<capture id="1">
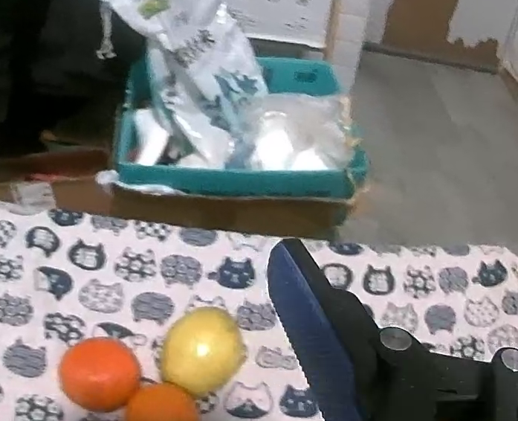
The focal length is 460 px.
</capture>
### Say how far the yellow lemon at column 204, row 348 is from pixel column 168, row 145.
~376 millimetres.

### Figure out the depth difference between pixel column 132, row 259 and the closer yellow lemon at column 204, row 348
~91 millimetres.

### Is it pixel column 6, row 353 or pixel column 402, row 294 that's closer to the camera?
Pixel column 6, row 353.

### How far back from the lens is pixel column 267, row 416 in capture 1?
~384 millimetres.

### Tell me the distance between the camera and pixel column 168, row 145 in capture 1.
~658 millimetres.

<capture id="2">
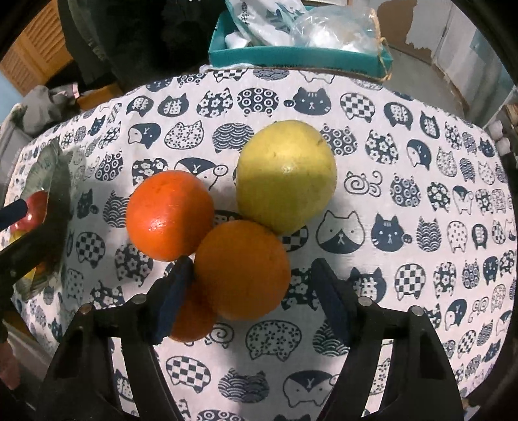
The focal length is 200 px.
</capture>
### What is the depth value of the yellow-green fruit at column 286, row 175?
~108 millimetres.

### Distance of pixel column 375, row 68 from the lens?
~244 millimetres.

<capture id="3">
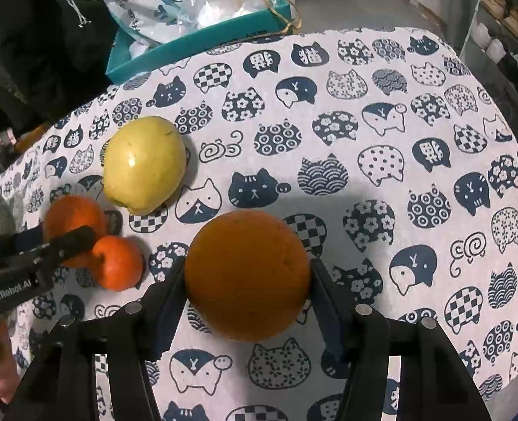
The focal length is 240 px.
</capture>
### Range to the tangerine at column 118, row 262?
~146 millimetres.

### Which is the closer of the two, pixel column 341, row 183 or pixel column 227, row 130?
Pixel column 341, row 183.

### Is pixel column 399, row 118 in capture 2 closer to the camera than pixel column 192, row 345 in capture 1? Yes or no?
Yes.

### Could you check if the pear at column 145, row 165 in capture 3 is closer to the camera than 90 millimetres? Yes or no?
No.

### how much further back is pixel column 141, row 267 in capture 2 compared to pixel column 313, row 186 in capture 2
~41 millimetres.

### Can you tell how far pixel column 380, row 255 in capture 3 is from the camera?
~149 millimetres.

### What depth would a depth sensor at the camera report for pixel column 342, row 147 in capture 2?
~167 millimetres.

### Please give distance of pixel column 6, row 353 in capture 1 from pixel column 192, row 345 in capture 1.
~162 millimetres.

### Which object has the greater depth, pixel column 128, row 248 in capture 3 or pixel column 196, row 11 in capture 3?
Pixel column 196, row 11 in capture 3.

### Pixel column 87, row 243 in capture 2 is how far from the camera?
~147 millimetres.

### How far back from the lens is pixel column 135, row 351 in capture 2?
~46 millimetres.

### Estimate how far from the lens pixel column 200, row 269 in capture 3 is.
~93 millimetres.

